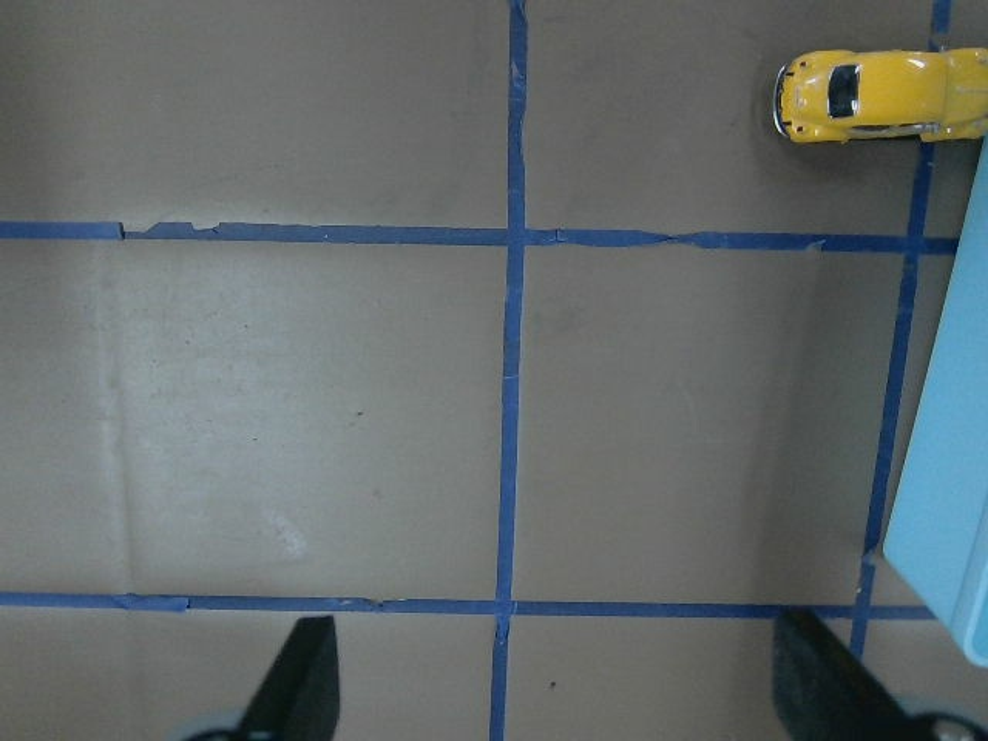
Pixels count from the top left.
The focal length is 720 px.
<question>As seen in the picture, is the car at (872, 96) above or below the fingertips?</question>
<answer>above</answer>
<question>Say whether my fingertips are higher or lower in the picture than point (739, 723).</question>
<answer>higher</answer>
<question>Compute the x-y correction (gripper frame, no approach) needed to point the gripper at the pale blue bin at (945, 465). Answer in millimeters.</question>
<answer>right by 242 mm, down by 23 mm</answer>
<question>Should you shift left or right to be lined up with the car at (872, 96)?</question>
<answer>right</answer>
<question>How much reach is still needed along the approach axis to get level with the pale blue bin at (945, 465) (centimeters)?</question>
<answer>~24.6 cm</answer>
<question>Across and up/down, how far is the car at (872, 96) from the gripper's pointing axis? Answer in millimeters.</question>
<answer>right by 183 mm, up by 176 mm</answer>
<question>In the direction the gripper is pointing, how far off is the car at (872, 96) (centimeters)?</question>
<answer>~23.4 cm</answer>
